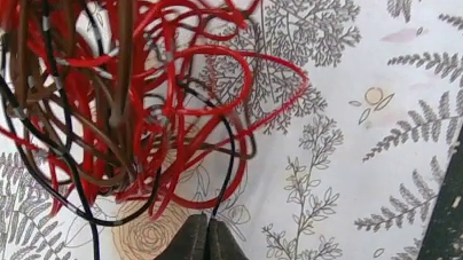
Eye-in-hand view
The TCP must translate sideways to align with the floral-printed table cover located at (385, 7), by 3.0 inches to the right.
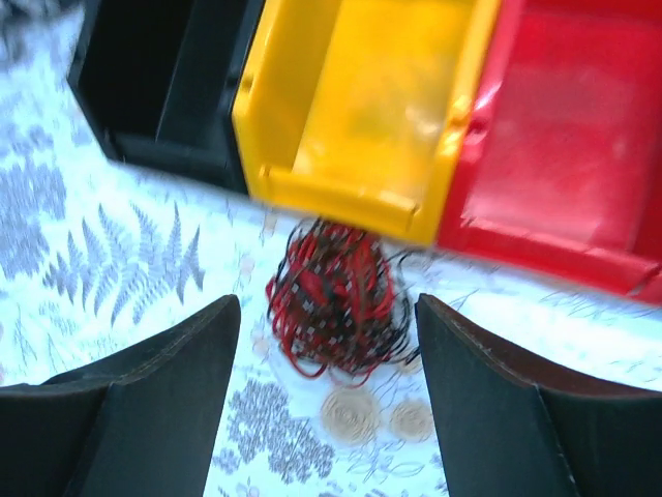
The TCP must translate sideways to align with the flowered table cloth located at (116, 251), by 6.8 inches to the left.
